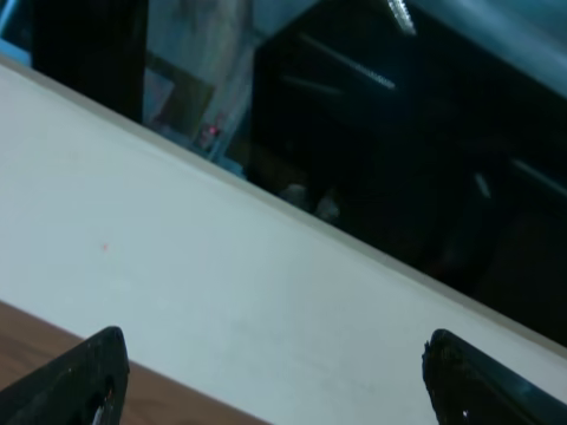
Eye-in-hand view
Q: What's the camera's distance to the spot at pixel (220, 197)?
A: About 63.7 cm.
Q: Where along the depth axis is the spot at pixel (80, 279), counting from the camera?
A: About 63.4 cm.
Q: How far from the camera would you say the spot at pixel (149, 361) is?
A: About 66.5 cm.
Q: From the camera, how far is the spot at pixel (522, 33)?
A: About 63.6 cm.
